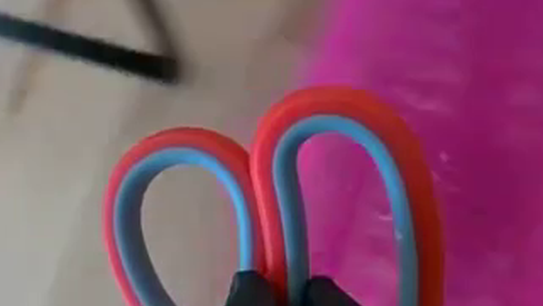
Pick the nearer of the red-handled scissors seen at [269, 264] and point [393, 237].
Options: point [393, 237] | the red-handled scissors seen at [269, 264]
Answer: the red-handled scissors seen at [269, 264]
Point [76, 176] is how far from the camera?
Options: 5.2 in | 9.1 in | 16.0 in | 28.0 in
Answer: 9.1 in
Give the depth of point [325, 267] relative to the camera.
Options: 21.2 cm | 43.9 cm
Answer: 21.2 cm
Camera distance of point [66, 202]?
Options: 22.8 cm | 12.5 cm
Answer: 22.8 cm
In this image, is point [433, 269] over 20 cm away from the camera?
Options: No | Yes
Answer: No
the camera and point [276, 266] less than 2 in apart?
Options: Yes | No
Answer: No
